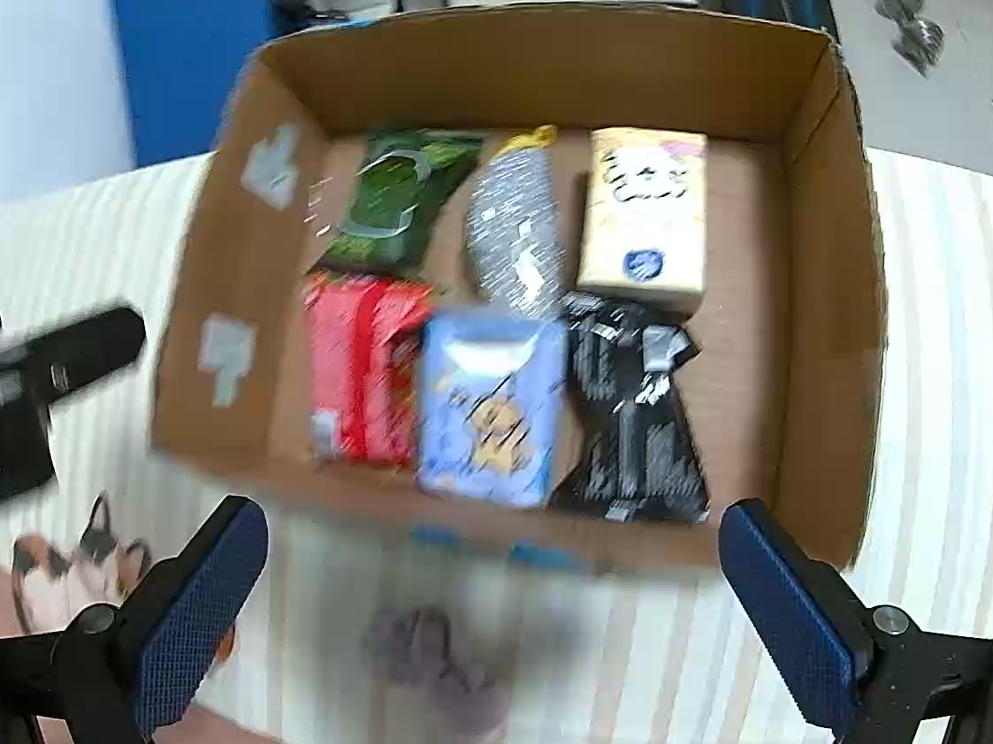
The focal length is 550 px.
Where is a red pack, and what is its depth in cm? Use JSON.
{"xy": [359, 369], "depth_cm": 28.7}
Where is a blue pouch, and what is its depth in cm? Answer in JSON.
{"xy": [492, 422], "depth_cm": 26.2}
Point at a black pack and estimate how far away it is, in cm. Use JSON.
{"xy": [633, 422], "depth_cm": 25.8}
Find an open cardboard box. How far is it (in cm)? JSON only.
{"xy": [823, 312], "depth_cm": 22.3}
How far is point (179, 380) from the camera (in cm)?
26.4
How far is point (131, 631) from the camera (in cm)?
6.0
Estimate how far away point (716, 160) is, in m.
0.29
